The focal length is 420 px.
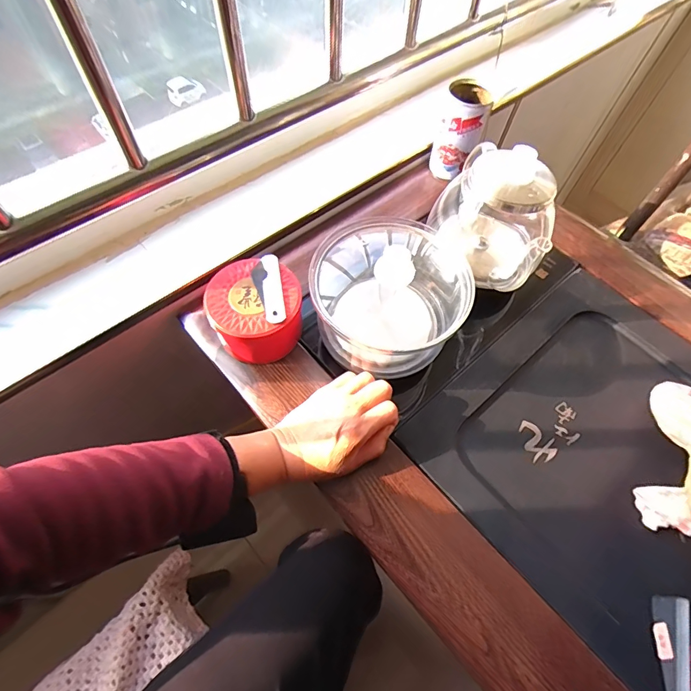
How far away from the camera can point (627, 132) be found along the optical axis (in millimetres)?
1289

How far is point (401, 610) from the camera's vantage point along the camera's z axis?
991mm

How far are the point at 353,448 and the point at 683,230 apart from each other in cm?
73.9

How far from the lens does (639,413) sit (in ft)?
1.560

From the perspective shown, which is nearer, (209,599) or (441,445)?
(441,445)

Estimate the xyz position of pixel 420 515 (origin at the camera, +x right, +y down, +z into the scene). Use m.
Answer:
(0.073, 0.167, 0.409)

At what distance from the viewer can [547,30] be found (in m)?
0.840

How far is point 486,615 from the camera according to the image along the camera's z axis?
371mm

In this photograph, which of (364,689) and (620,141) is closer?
(364,689)

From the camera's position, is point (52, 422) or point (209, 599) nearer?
point (52, 422)

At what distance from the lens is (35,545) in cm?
25.1

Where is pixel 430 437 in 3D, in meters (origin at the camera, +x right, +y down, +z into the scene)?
(0.091, 0.099, 0.446)

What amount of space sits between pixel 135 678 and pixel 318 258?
0.568 meters

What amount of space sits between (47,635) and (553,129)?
159.7 centimetres

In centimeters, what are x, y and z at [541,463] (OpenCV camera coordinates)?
(21.2, 12.7, 44.9)

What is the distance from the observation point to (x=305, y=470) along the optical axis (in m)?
0.394

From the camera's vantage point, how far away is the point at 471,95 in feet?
1.910

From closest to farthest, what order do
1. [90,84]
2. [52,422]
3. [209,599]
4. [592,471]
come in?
[90,84]
[592,471]
[52,422]
[209,599]

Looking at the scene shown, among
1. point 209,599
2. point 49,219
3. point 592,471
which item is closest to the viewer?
point 49,219

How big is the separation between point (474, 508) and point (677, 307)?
39.0 centimetres

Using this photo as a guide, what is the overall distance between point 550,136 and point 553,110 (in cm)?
13.0

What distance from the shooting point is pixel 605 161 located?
1.374 meters

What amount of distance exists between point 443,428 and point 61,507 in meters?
0.343
